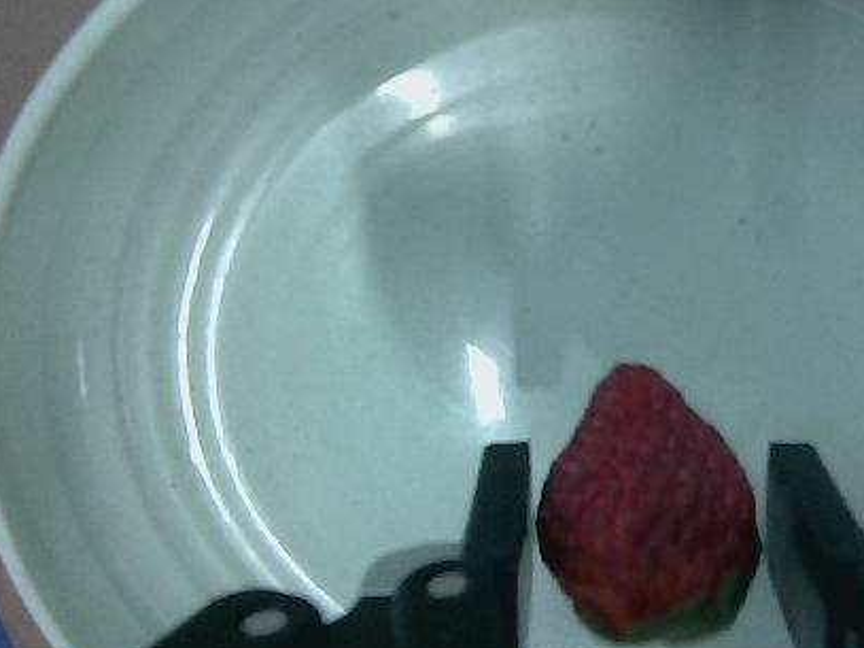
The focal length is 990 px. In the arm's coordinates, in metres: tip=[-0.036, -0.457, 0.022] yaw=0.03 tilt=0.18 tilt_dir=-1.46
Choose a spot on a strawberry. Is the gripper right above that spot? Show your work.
Strawberry: at (646, 530)
Where the gripper would land: (653, 507)
Error right in the image ≈ -0.003 m
Error up in the image ≈ 0.013 m, ignoring height (the point only appears below the landing spot because of the viewpoint)
Image right, in the arm's axes = (cos(yaw), sin(yaw)) = (cos(0.03), sin(0.03)) = (1.000, 0.030)
Image up, in the arm's axes = (-sin(yaw), cos(yaw)) = (-0.030, 1.000)
Move = error right * image right + error up * image up = -0.003 * (1.000, 0.030) + 0.013 * (-0.030, 1.000) = (-0.003, 0.013) m
Target = tip + move = (-0.036, -0.457) + (-0.003, 0.013) = (-0.039, -0.444) m
Length of the move = sqrt((-0.003)^2 + 0.013^2) = 0.013 m
Lined up (within 0.02 m)? 0.013 < 0.02, so yes
